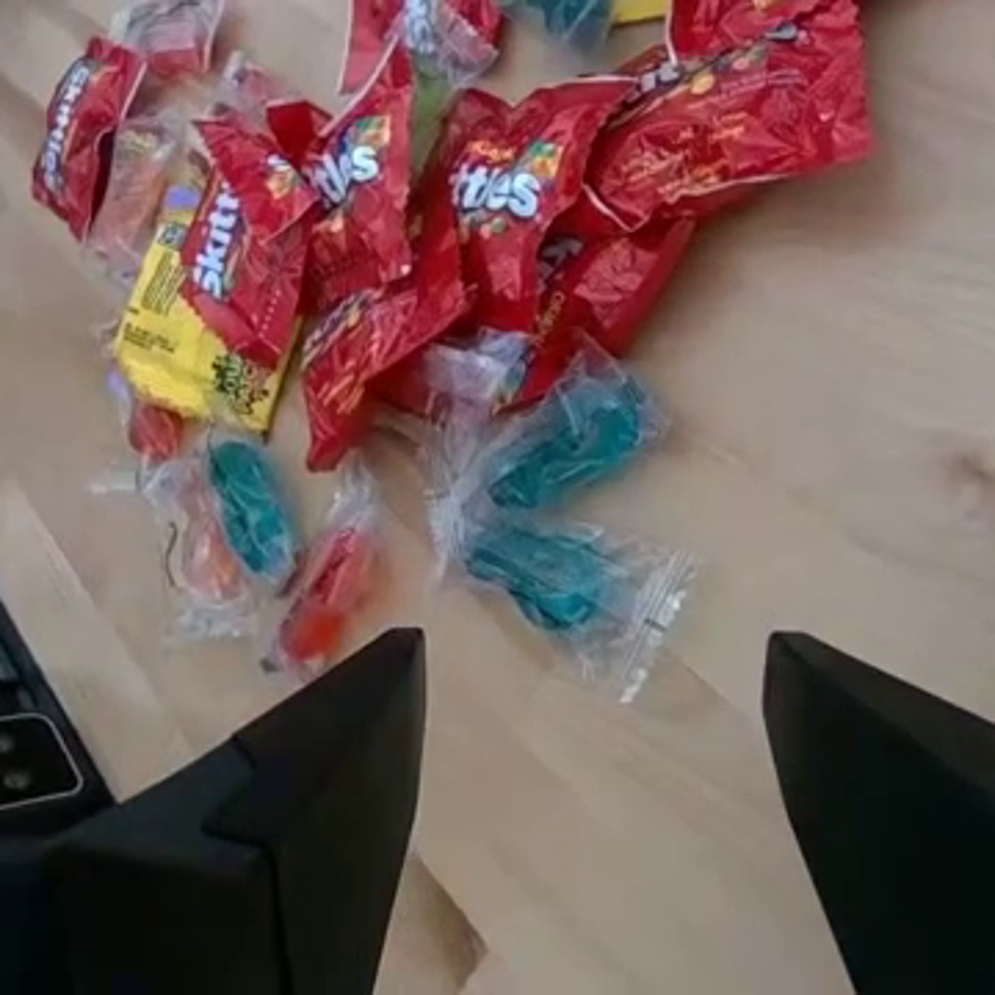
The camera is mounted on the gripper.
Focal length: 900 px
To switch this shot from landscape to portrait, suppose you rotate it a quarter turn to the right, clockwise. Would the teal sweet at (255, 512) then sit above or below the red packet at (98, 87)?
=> below
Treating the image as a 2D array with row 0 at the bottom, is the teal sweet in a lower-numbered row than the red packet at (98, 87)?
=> yes
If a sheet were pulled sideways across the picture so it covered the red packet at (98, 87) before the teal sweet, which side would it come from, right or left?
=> left
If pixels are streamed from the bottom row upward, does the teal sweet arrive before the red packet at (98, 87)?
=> yes
